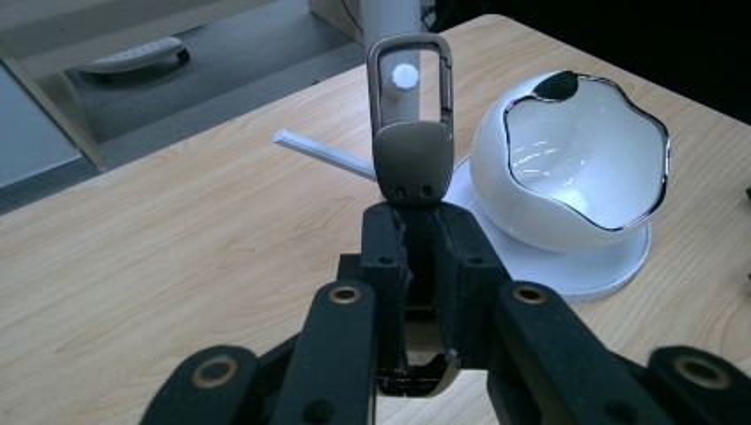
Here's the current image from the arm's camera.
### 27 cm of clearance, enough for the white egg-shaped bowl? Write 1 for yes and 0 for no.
1

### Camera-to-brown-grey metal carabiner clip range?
11.0 cm

